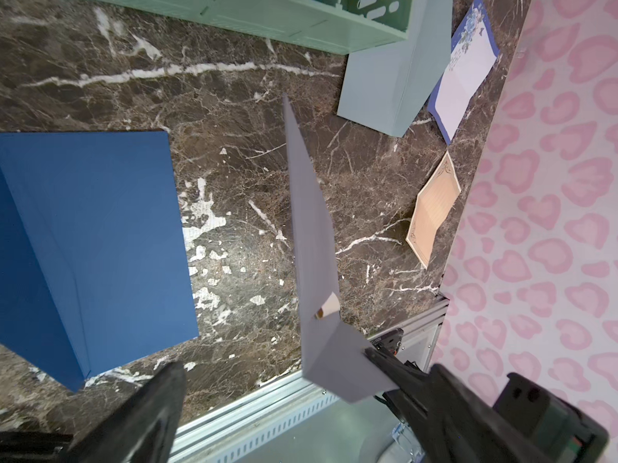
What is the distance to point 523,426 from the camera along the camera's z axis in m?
0.168

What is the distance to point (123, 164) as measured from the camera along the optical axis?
0.712ft

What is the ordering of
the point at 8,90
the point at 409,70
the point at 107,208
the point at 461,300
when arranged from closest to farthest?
the point at 8,90, the point at 107,208, the point at 409,70, the point at 461,300

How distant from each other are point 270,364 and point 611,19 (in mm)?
816

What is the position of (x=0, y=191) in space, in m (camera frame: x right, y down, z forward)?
(-0.221, -0.027, 0.181)

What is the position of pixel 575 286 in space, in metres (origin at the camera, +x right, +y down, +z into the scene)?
(0.547, 0.106, 0.543)

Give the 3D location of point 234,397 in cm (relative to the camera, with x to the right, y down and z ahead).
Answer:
(-11.2, 23.3, 38.7)

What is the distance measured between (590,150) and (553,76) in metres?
0.159

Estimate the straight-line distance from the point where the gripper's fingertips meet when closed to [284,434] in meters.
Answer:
0.502

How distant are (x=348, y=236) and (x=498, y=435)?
351 mm

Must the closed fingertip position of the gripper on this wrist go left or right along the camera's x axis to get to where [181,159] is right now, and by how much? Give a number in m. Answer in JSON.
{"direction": "left", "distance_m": 0.119}

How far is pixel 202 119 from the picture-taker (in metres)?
0.241

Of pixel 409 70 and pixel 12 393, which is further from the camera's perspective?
pixel 409 70

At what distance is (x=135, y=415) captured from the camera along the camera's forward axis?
69 millimetres

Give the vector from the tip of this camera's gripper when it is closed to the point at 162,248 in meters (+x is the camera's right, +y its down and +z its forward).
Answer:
(-0.145, -0.035, 0.162)

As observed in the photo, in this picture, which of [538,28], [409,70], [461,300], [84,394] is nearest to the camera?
[84,394]

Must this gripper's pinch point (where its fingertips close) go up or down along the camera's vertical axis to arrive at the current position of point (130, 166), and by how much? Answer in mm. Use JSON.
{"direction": "up", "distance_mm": 103}

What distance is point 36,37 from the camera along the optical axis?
169 mm

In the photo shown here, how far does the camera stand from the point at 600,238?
1.666 ft

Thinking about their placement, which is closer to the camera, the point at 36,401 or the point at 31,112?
the point at 31,112

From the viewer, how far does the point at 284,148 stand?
30.0 centimetres

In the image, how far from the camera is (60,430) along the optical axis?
0.857ft

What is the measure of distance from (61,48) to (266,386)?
1.449 ft

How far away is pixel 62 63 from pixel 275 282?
28.0 cm

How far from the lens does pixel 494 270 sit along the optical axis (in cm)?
65.7

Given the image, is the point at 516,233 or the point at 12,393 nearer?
the point at 12,393

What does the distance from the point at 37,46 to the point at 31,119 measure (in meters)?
0.045
